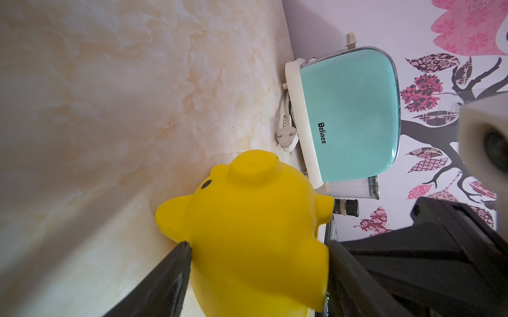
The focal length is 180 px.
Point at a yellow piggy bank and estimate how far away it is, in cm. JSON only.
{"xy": [249, 219], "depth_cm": 9.4}
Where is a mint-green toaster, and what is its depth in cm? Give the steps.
Position in the image: (343, 88)
Opposite edges: (336, 52), (359, 178)
Apparent span = sqrt((359 - 336)^2 + (178 - 52)^2) = 128 px
Physical span: about 25.5 cm
Distance = focal length * physical span / apparent span = 180 * 25.5 / 128 = 35.9 cm
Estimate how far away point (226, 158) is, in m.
0.193
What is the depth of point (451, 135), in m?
0.477
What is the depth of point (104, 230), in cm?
9.8
